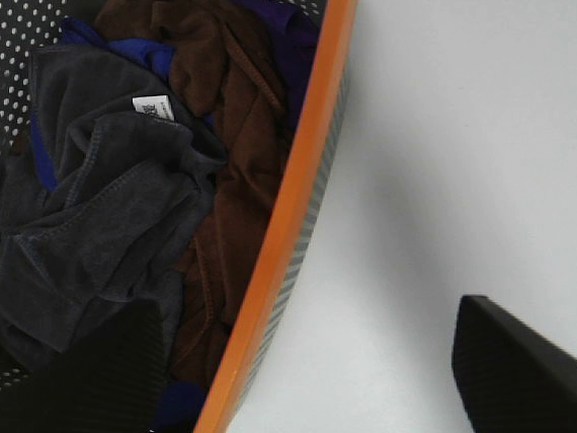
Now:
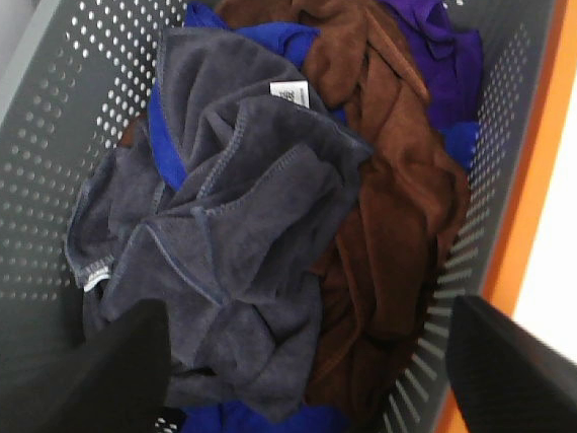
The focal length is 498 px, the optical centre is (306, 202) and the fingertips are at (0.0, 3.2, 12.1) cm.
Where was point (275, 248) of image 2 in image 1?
[130, 254]
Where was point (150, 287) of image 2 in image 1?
[27, 287]
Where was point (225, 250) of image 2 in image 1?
[72, 261]
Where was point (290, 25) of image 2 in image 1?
[147, 43]
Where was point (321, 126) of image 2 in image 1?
[181, 137]
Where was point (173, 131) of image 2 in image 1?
[46, 144]
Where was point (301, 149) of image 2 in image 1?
[143, 167]
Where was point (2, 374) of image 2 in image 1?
out of view
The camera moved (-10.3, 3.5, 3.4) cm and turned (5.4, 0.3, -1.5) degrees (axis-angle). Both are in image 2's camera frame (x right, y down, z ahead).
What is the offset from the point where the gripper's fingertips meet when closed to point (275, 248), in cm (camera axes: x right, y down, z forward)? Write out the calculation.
Same point in image 1: (130, 254)
Lens distortion: small
Without the rotation = (130, 254) rotated by (-5.4, -0.3, 1.5) degrees = (123, 297)
Parallax in x = 123 − 275 = -152 px
Pixels from centre = 123 − 306 = -183 px
Depth = (focal length × move right − pixels from centre × move ahead) ÷ parallax = (498 × (-10.3) − (-183) × 3.4) ÷ (-152) = (-5129.4 − (-622.2)) ÷ (-152) = -4507.2 ÷ (-152) = 29.7 cm
Right of the camera = (x − centre x) × depth ÷ focal length = (275 − 306) × 29.7 ÷ 498 = -1.8 cm
Down from the camera = (y − centre y) × depth ÷ focal length = (248 − 202) × 29.7 ÷ 498 = 2.7 cm
Offset = (right, down, depth) − fingertips = (-1.8, 2.7, 29.7) − (0.0, 3.2, 12.1) = (-1.8, -0.5, 17.6) cm
Between the fingers? no
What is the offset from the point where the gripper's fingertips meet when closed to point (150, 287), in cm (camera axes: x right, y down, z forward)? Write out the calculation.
Same point in image 1: (27, 287)
Lens distortion: small
Without the rotation = (27, 287) rotated by (-5.4, -0.3, 1.5) degrees = (15, 329)
Parallax in x = 15 − 150 = -135 px
Pixels from centre = 15 − 306 = -291 px
Depth = (focal length × move right − pixels from centre × move ahead) ÷ parallax = (498 × (-10.3) − (-291) × 3.4) ÷ (-135) = (-5129.4 − (-989.4)) ÷ (-135) = -4140 ÷ (-135) = 30.7 cm
Right of the camera = (x − centre x) × depth ÷ focal length = (150 − 306) × 30.7 ÷ 498 = -9.6 cm
Down from the camera = (y − centre y) × depth ÷ focal length = (287 − 202) × 30.7 ÷ 498 = 5.2 cm
Offset = (right, down, depth) − fingertips = (-9.6, 5.2, 30.7) − (0.0, 3.2, 12.1) = (-9.6, 2.0, 18.6) cm
Between the fingers? no
